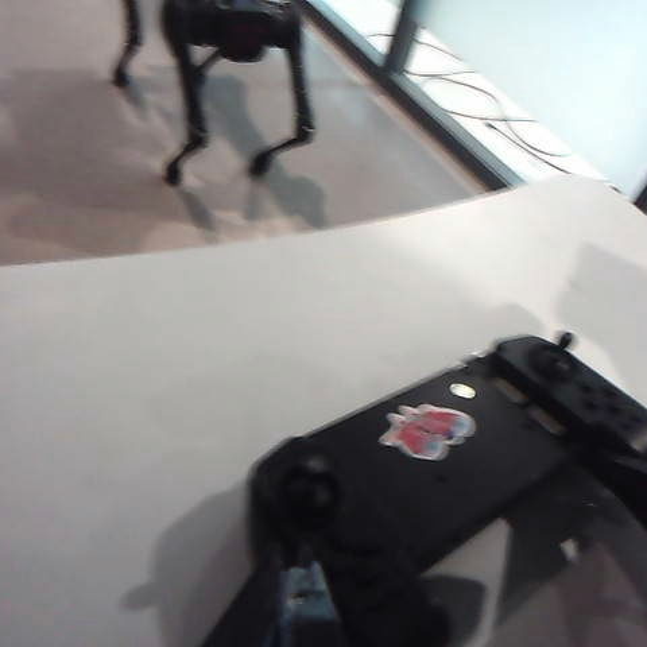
Must the jaws be moved left so they line up with the red cartoon sticker @ (422,430)? Write 1 for yes and 0 for no.
0
How far does the hand have to reach forward to get level with the red cartoon sticker @ (422,430)?
19.2 centimeters
